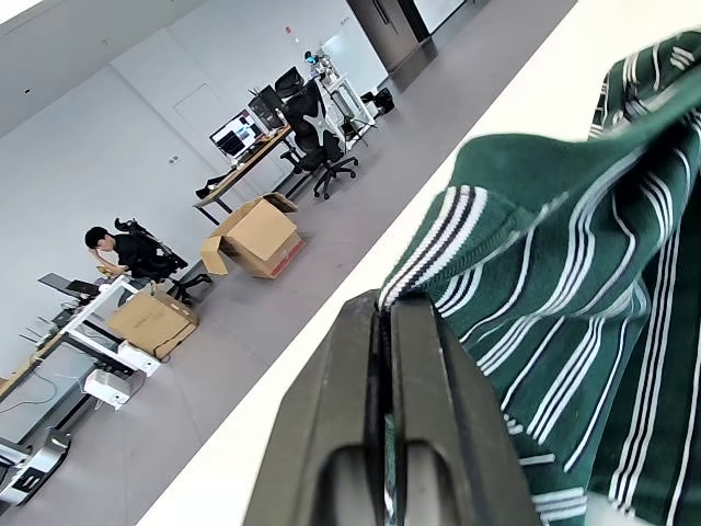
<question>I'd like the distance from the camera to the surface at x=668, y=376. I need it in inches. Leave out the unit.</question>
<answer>6.8</answer>
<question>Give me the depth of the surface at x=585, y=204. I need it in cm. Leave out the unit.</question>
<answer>10.7</answer>
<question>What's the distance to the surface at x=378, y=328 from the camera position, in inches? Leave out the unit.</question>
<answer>2.9</answer>
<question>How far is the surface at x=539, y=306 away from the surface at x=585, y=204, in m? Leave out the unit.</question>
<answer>0.039</answer>
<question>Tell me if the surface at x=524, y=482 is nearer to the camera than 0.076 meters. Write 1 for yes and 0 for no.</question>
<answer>1</answer>
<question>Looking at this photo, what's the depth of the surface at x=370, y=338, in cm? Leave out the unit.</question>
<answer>6.9</answer>
